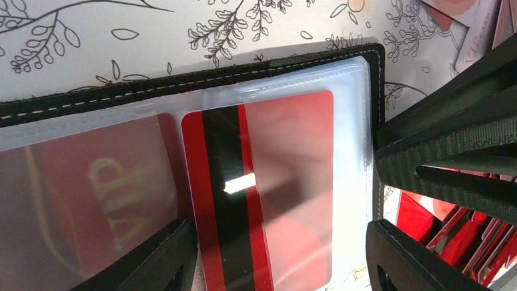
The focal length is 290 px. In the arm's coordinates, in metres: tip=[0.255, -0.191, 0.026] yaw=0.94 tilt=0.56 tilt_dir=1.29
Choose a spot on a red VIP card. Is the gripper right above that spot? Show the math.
Red VIP card: pixel (258, 143)
Going straight down, the gripper lands at: (261, 214)
Gap right in the picture ≈ 0.000 m
Gap up in the picture ≈ 0.027 m
Picture right, in the arm's axes = (cos(yaw), sin(yaw)) = (cos(0.94), sin(0.94)) = (0.590, 0.808)
Picture up, in the arm's axes = (-sin(yaw), cos(yaw)) = (-0.808, 0.590)
Move = gap right · picture right + gap up · picture up = 0.000 · (0.590, 0.808) + 0.027 · (-0.808, 0.590) = (-0.022, 0.016) m
New position = tip + move = (0.255, -0.191) + (-0.022, 0.016) = (0.233, -0.175) m
Length of the move = √((-0.022)² + 0.016²) = 0.027 m
Lined up (within 0.02 m)? 0.027 ≥ 0.02, so no
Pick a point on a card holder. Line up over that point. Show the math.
Card holder: pixel (91, 180)
Going straight down, the gripper lands at: (261, 214)
Gap right in the picture ≈ -0.050 m
Gap up in the picture ≈ 0.025 m
Picture right, in the arm's axes = (cos(yaw), sin(yaw)) = (cos(0.94), sin(0.94)) = (0.590, 0.808)
Picture up, in the arm's axes = (-sin(yaw), cos(yaw)) = (-0.808, 0.590)
Move = gap right · picture right + gap up · picture up = -0.050 · (0.590, 0.808) + 0.025 · (-0.808, 0.590) = (-0.050, -0.026) m
New position = tip + move = (0.255, -0.191) + (-0.050, -0.026) = (0.205, -0.217) m
Length of the move = √((-0.050)² + (-0.026)²) = 0.056 m
Lined up before the move (within 0.02 m)? 0.056 ≥ 0.02, so no
